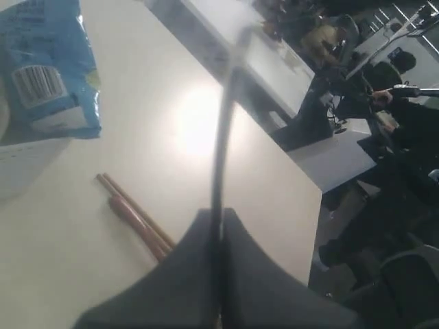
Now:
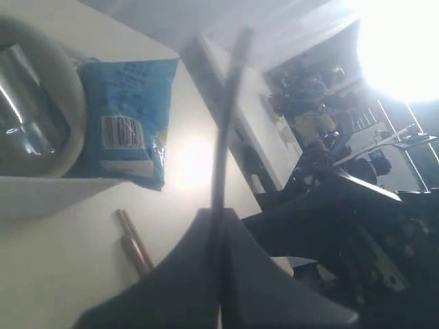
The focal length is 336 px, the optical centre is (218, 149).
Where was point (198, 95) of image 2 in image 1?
[176, 41]
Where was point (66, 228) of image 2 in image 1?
[39, 204]
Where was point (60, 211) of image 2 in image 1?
[26, 189]
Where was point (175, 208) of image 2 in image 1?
[169, 159]
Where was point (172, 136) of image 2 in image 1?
[151, 88]
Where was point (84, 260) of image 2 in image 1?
[67, 230]
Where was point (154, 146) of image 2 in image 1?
[82, 90]
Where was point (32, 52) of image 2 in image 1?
out of view
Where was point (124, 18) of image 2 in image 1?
out of view
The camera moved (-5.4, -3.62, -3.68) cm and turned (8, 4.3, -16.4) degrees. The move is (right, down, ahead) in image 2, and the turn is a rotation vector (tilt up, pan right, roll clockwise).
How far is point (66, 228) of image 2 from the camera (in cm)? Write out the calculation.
In image 1: (39, 204)
Lens distortion: small
Corrected for the turn = (39, 204) rotated by (-8, -4.3, 16.4) degrees = (-15, 196)
Disparity in x = -15 − 66 = -81 px
Pixels from centre = -15 − 218 = -233 px
Depth = (focal length × move right − pixels from centre × move ahead) / disparity = (336 × (-5.4) − (-233) × (-3.68)) / (-81) = (-1814.4 − 857.44) / (-81) = -2671.84 / (-81) = 33.0 cm
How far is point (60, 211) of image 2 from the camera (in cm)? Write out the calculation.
In image 1: (26, 189)
Lens distortion: small
Corrected for the turn = (26, 189) rotated by (-8, -4.3, 16.4) degrees = (-23, 176)
Disparity in x = -23 − 60 = -83 px
Pixels from centre = -23 − 218 = -241 px
Depth = (focal length × move right − pixels from centre × move ahead) / disparity = (336 × (-5.4) − (-241) × (-3.68)) / (-83) = (-1814.4 − 886.88) / (-83) = -2701.28 / (-83) = 32.5 cm
